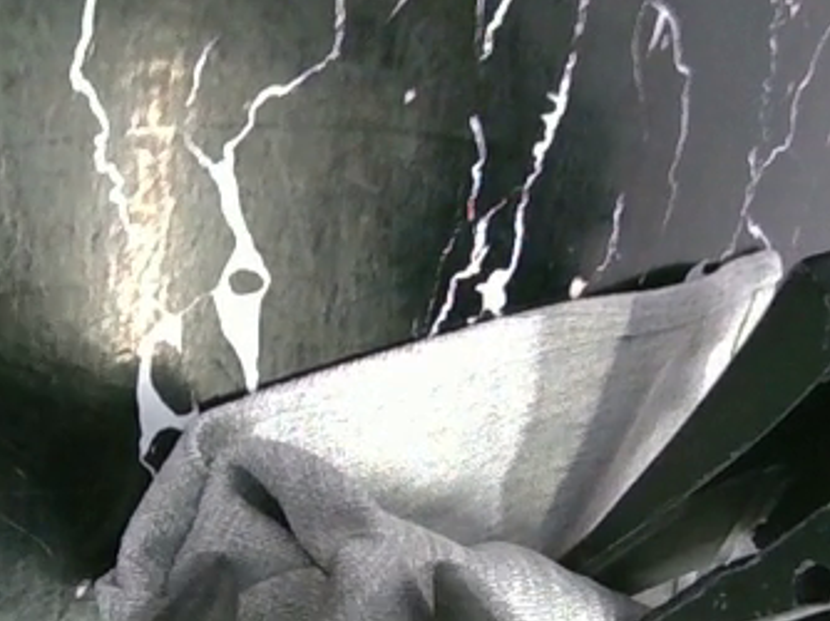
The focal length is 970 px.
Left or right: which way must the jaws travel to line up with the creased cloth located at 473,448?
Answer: I'm going with right.
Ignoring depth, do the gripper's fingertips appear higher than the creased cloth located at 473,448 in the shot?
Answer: No.
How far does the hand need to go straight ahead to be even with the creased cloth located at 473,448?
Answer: Estimated 5.9 centimetres.
